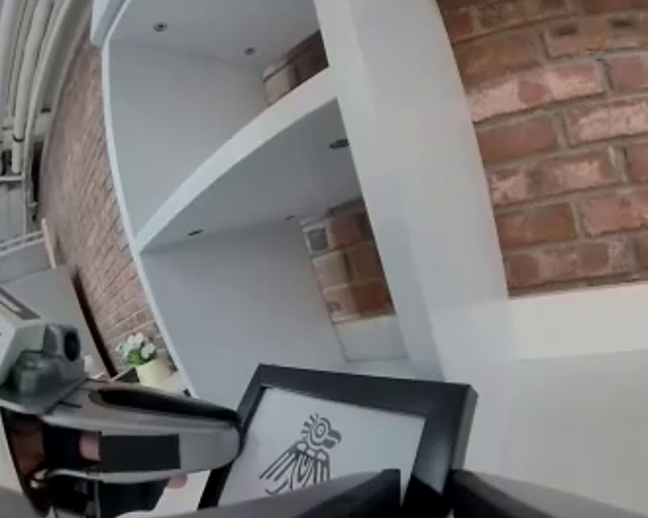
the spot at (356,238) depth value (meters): 0.509
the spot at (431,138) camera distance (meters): 0.164
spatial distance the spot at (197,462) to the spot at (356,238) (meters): 0.415
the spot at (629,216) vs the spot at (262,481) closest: spot at (262,481)
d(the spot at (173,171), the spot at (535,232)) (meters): 0.439
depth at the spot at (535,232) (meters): 0.329
